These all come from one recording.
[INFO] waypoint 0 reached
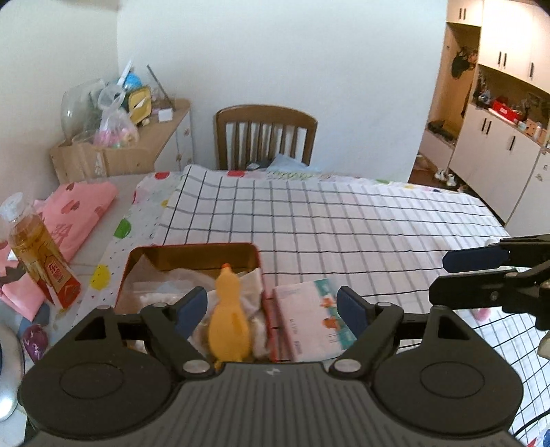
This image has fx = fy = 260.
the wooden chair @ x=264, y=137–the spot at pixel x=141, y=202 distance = 80 centimetres
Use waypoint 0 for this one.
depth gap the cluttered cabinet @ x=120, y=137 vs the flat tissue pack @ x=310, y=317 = 31 centimetres
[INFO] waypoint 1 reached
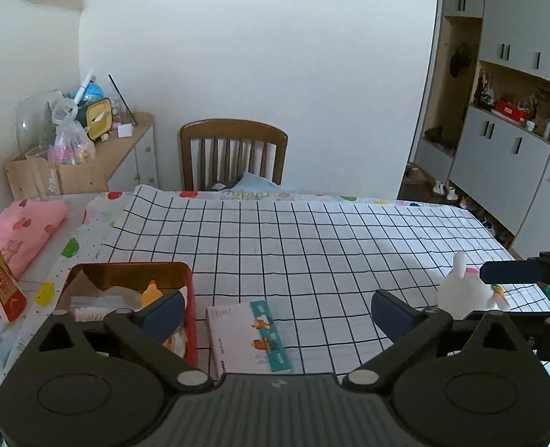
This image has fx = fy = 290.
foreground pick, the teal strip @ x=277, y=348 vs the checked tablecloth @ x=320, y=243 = the teal strip
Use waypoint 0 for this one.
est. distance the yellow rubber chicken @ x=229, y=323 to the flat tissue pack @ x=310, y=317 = 12 centimetres
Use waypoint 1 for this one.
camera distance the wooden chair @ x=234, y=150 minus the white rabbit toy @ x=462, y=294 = 87 centimetres
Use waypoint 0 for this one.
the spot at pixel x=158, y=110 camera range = 90 centimetres
